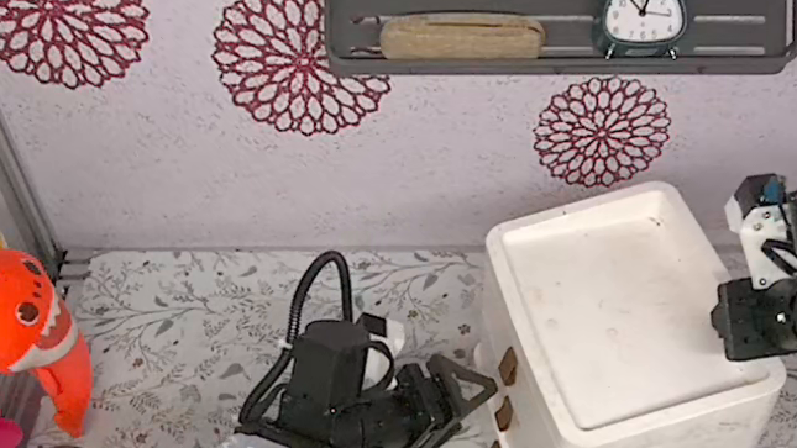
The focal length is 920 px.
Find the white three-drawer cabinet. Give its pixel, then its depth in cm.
(635, 431), 76.0 cm
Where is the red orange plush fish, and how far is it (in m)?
(8, 315), 0.904 m
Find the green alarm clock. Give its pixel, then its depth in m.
(643, 5), 0.915 m
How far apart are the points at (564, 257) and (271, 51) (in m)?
0.430
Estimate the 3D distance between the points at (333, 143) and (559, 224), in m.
0.371
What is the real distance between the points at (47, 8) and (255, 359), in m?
0.454
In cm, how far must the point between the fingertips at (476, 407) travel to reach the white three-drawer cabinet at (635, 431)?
21.3
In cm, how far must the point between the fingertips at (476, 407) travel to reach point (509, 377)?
7.8
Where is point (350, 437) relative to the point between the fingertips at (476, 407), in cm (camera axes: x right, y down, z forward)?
-11.5, 1.7, -12.5
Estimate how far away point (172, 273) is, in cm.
121.8
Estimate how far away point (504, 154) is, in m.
1.174
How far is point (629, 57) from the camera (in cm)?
93.0
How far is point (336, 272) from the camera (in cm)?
84.9
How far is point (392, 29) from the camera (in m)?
0.902
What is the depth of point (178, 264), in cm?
123.9
